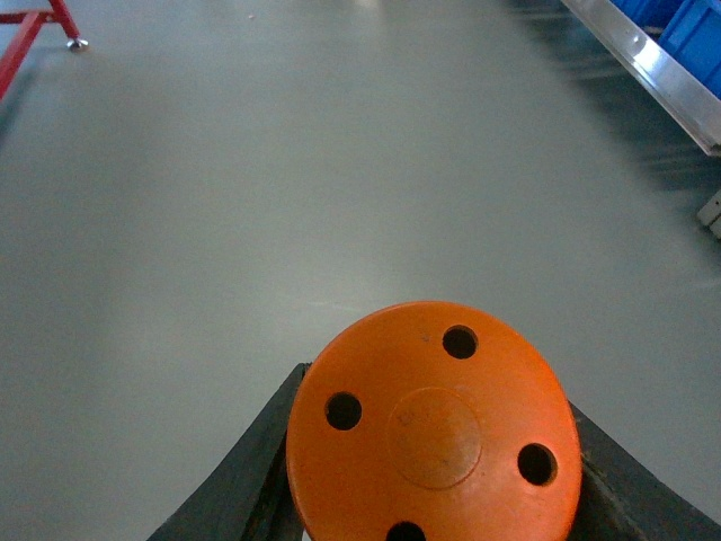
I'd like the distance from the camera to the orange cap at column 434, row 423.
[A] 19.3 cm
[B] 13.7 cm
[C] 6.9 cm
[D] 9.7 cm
C
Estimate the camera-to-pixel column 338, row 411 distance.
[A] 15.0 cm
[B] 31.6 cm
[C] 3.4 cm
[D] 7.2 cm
D
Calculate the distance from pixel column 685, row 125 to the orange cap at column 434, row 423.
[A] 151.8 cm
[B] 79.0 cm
A
